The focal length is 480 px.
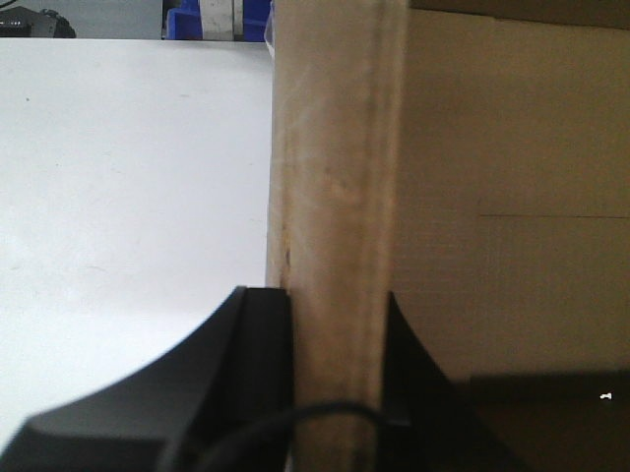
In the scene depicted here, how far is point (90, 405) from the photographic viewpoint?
6.5 centimetres

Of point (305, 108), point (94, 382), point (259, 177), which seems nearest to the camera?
point (305, 108)

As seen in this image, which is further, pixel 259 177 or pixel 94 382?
pixel 259 177

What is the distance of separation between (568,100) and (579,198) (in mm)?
68

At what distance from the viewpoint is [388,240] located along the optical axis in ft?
0.22

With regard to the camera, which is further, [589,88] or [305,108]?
[589,88]

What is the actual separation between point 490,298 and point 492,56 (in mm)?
165

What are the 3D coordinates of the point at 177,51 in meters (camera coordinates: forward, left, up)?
(0.778, 0.202, 0.258)

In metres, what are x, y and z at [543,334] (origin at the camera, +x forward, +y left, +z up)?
(0.342, -0.167, -0.085)

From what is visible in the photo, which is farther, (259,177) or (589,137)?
(259,177)

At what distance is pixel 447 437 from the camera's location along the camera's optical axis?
0.219 ft

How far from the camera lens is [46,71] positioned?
707mm

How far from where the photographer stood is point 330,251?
3.09 inches

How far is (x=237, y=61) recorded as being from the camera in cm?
78.6

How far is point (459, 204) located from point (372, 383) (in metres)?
0.28

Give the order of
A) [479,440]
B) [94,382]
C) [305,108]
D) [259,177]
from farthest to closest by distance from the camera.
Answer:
[259,177], [94,382], [305,108], [479,440]

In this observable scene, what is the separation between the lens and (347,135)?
0.07 meters

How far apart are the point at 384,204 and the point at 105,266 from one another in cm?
53.2

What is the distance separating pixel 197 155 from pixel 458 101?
0.41 meters

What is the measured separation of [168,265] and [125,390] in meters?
0.51

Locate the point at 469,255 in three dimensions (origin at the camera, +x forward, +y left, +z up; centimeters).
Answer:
(33.2, -11.2, -2.9)

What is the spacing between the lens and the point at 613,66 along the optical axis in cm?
34.5

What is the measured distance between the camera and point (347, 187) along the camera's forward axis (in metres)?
0.07
